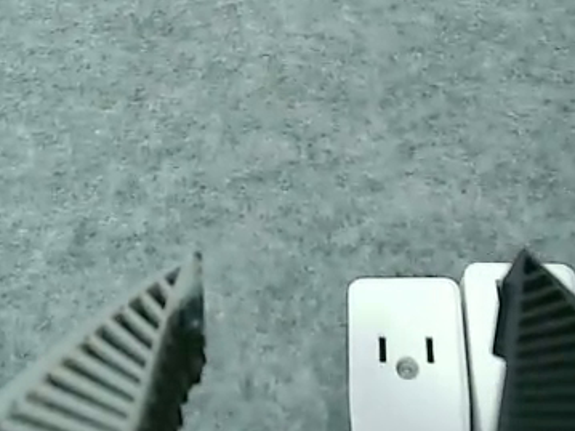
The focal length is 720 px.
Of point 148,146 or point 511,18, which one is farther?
point 511,18

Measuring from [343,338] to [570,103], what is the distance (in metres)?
0.119

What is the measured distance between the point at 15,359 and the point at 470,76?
0.584ft

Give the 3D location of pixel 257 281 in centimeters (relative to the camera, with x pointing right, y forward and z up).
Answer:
(-0.9, 22.1, -2.0)

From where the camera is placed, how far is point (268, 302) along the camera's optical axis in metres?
0.218

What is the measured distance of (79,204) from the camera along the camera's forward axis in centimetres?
23.8

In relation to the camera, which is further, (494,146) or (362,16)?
(362,16)

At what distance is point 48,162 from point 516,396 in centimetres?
19.2

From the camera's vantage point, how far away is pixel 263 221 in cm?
23.2

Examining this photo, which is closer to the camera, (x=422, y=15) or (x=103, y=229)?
(x=103, y=229)

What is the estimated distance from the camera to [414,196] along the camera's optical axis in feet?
0.770

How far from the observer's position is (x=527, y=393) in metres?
0.096

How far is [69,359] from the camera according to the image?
0.098m

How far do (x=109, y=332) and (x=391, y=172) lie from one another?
0.498 ft

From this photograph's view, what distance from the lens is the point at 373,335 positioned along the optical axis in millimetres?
189

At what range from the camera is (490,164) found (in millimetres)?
240

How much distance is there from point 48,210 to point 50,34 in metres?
0.082

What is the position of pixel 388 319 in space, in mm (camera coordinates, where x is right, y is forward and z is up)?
(26, 191, -27)

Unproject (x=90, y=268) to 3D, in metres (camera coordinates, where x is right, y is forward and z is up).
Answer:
(-0.061, 0.226, -0.016)

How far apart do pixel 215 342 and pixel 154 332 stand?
110 millimetres

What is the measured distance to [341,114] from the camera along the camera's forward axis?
0.252 m
